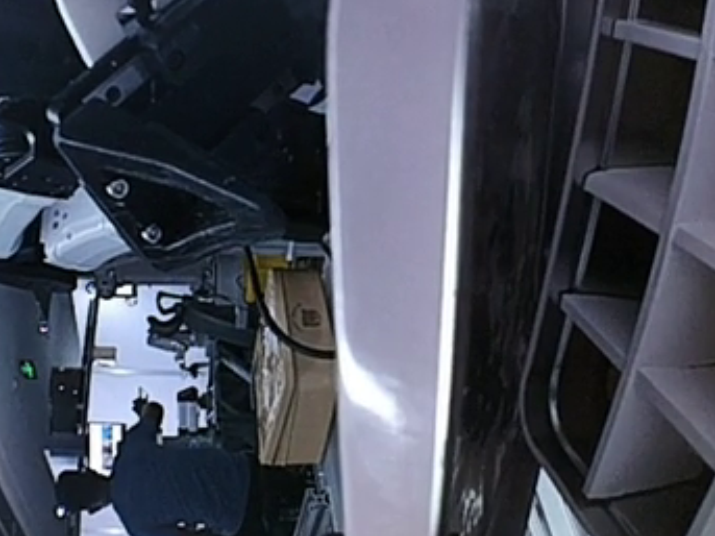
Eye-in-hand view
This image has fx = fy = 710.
closer one? pixel (159, 382) / pixel (397, 378)
pixel (397, 378)
closer to camera: pixel (226, 103) or pixel (618, 486)?
pixel (618, 486)
What is the depth value of pixel (276, 36), in cm?
roughly 25.6cm
Distance of pixel (288, 455) from the lens, in cm?
roughly 82.4cm
Give me the direct distance from pixel (288, 455) to pixel (618, 486). I need it in cm.
roughly 66.0cm
What's the distance from my viewpoint to pixel (230, 491), in cm?
roughly 277.1cm
How much distance lies between pixel (226, 103) and pixel (397, 378), point to point, in cm?
roughly 21.2cm
